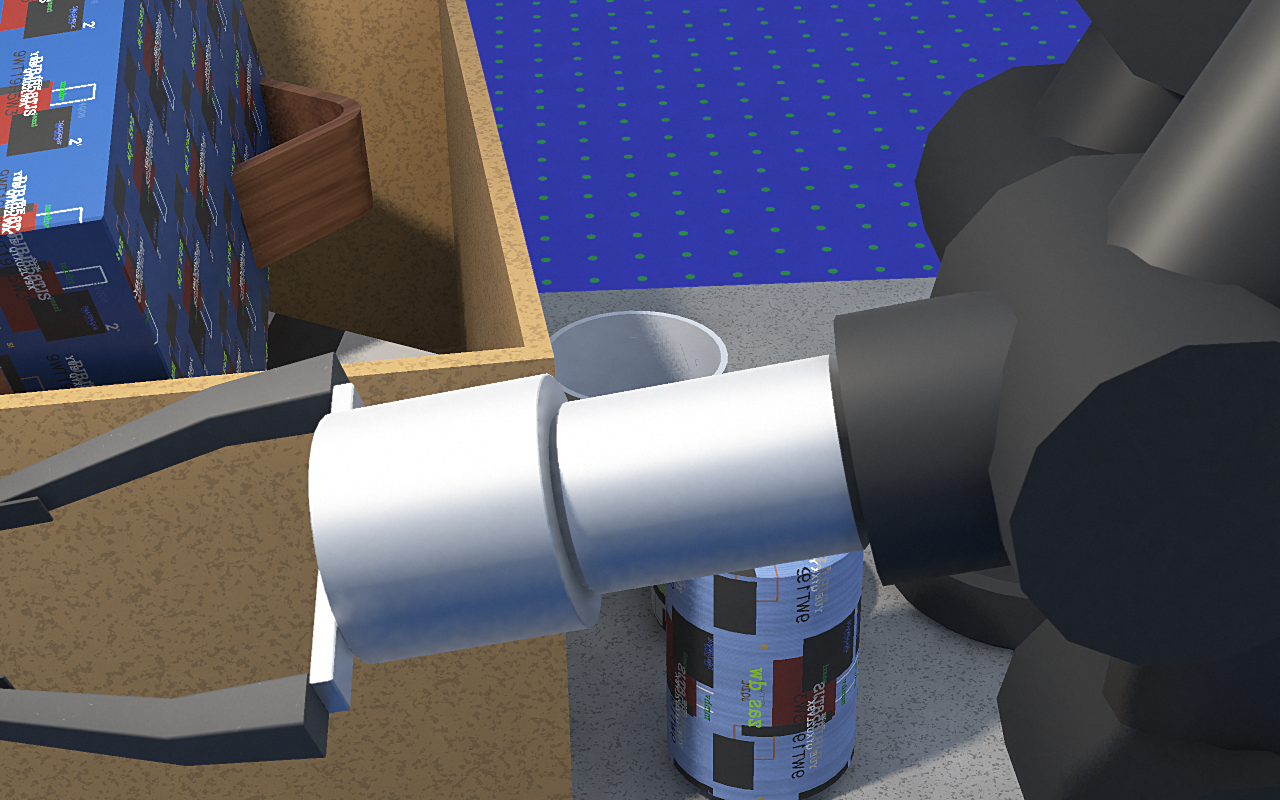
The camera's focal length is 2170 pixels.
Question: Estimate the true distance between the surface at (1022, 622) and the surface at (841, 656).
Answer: 12.9 centimetres

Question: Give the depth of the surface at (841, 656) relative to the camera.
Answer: 81.8 centimetres

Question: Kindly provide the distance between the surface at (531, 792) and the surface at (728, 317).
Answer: 43.1 centimetres

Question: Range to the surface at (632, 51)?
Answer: 327.5 centimetres

